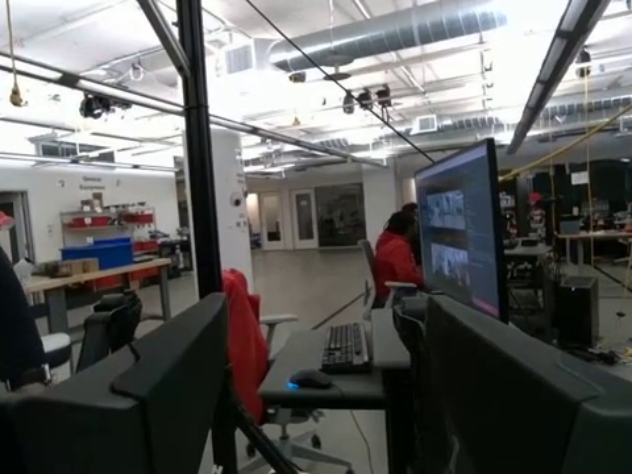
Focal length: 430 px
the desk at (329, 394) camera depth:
1.2 meters
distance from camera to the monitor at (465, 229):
1.1 meters
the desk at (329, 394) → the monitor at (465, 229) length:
0.6 meters
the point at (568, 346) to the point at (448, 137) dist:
2.9 meters
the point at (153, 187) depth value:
5.6 meters
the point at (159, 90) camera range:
4.0 meters
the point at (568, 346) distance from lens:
3.8 meters
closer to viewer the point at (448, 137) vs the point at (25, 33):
the point at (25, 33)
